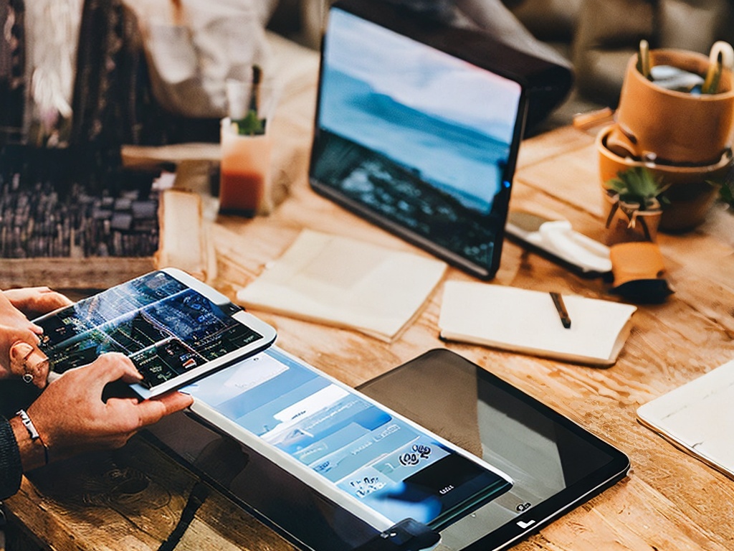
depth from camera for the terracotta pot near (678, 181)
I need it in meters. No need to be exact. Number only.
Answer:
1.3
